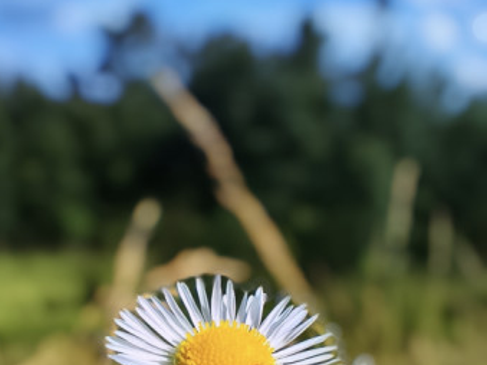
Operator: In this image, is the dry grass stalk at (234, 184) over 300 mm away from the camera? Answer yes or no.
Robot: no
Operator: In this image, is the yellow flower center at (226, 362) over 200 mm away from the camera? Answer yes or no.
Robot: no
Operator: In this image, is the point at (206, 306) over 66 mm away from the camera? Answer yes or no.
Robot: yes
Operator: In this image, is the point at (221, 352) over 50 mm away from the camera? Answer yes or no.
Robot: yes
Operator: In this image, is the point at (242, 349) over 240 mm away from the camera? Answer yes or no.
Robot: no
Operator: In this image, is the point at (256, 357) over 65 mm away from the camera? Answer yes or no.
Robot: yes
